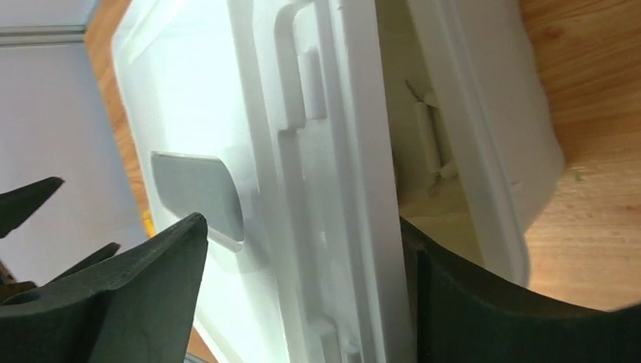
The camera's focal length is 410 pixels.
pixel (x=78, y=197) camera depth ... 847mm
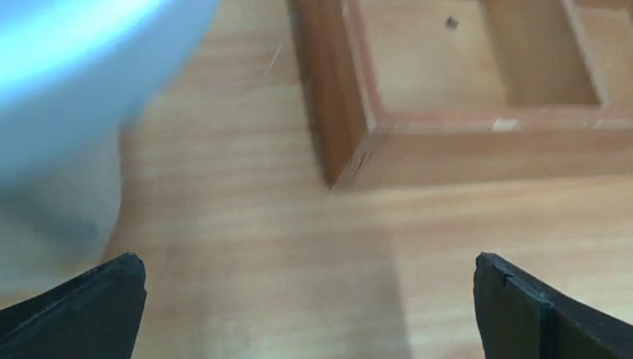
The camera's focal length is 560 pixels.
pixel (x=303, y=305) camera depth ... 187mm
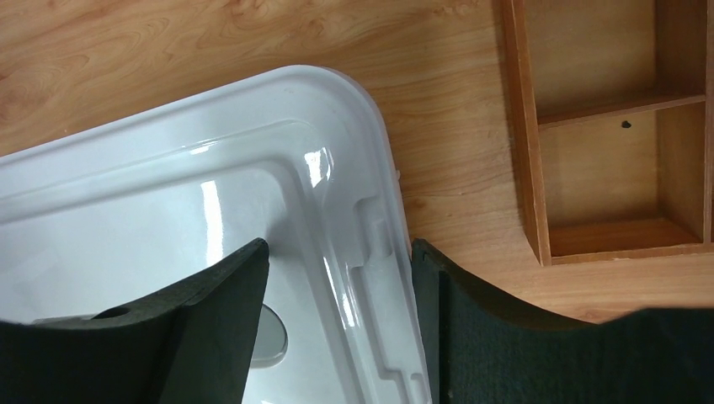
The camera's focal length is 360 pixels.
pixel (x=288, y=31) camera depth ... 277mm
